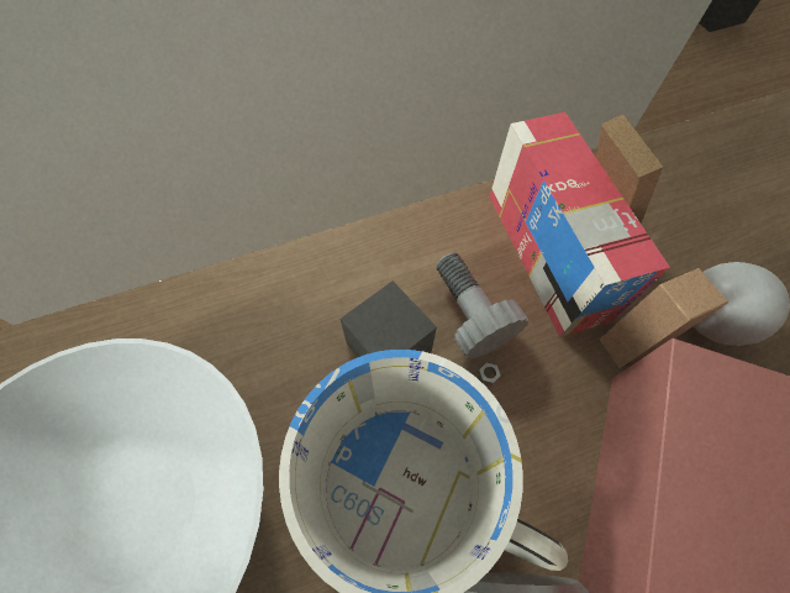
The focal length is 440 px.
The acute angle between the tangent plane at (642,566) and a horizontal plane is 89°.
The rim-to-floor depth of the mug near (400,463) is 0.103 m.
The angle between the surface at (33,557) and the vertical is 57°.
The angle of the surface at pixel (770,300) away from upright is 67°.
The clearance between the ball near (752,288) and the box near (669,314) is 0.027 m.
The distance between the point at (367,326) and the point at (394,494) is 0.103 m.
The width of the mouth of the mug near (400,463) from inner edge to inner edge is 0.090 m.
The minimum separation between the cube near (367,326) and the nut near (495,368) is 0.035 m.
